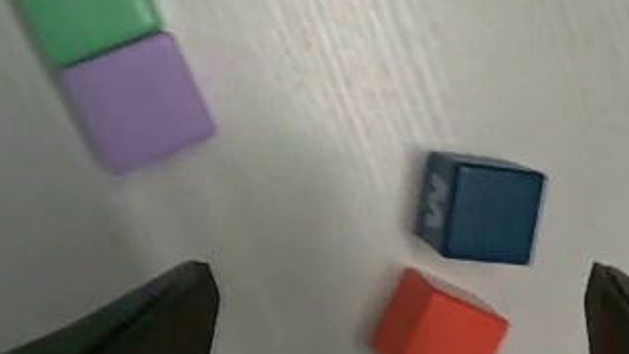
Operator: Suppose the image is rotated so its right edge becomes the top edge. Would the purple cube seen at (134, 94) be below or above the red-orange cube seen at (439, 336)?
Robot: below
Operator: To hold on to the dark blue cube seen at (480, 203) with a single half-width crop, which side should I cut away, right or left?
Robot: left
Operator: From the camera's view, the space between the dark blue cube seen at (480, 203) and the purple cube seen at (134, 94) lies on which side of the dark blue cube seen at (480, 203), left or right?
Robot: left
